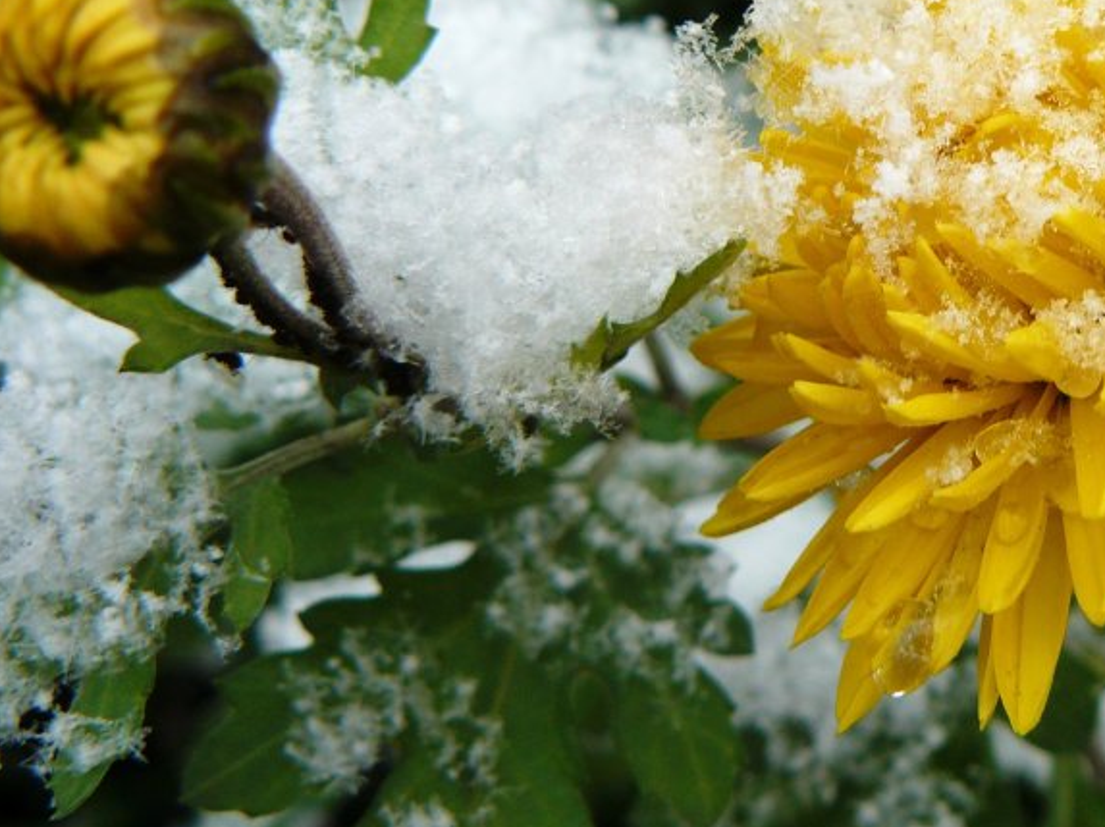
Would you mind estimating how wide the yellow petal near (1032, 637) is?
about 0.4 centimetres

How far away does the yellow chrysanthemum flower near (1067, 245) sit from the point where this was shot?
about 12.6 centimetres

